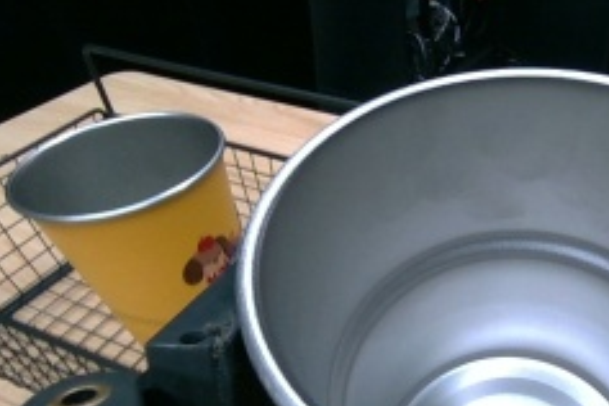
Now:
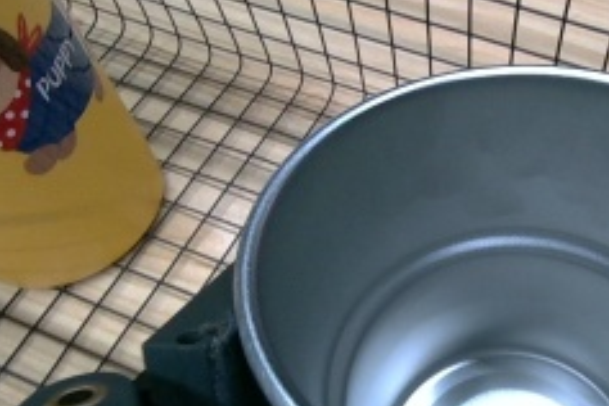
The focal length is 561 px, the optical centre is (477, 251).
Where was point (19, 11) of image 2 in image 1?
[231, 229]
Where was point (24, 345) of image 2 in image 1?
out of view
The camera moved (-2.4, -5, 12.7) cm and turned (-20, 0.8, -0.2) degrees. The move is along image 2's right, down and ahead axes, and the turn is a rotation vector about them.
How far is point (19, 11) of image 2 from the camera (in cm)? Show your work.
In image 1: (231, 229)
Lens distortion: small
Without the rotation = (231, 229) rotated by (20, -0.8, 0.2) degrees = (202, 20)
Shift in x = 202 - 19 = 183 px
Pixels from centre = 202 - 477 = -275 px
Depth = (focal length * move right - pixels from centre * move ahead) / shift = (561 * (-2.4) - (-275) * 12.7) / 183 = (-1346.4 - (-3492.5)) / 183 = 2146.1 / 183 = 11.7 cm
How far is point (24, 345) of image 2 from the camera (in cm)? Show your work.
In image 1: out of view, so can't triangulate
Depth ~ 15.8 cm
